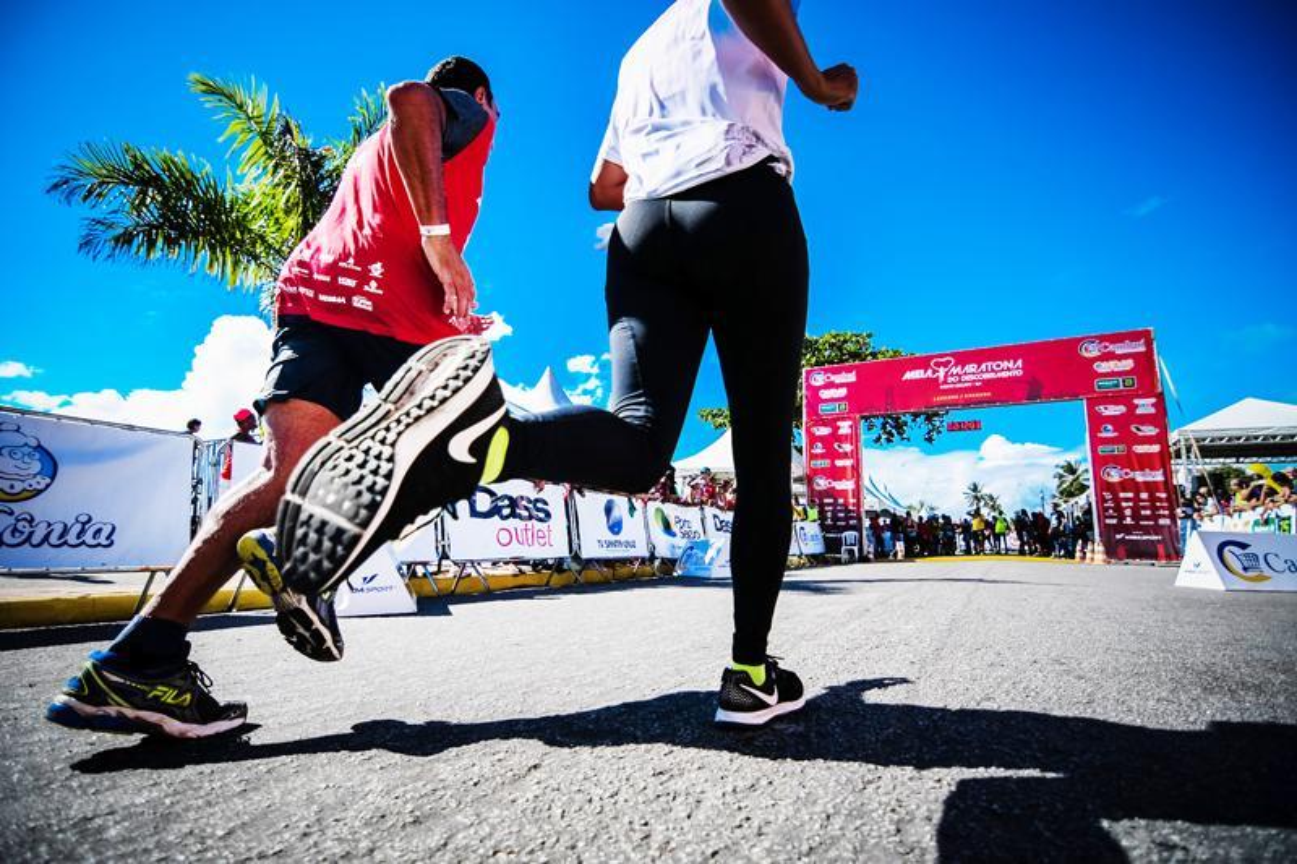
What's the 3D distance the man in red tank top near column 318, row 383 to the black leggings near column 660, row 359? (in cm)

71 cm

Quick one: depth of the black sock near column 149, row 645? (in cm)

131 cm

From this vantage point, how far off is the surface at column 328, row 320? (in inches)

61 in

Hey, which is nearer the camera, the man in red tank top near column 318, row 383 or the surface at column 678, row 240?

the surface at column 678, row 240

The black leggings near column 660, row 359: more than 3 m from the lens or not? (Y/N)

N

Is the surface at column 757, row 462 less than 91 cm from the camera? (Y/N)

N

